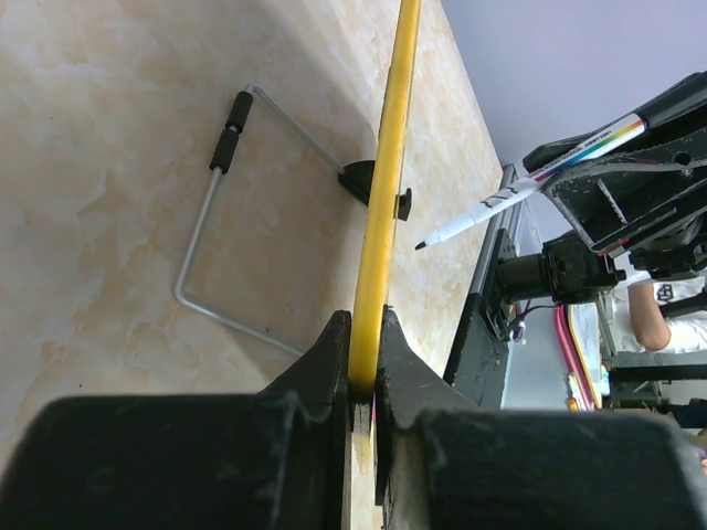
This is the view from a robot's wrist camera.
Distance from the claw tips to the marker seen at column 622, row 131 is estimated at 18.0 cm.
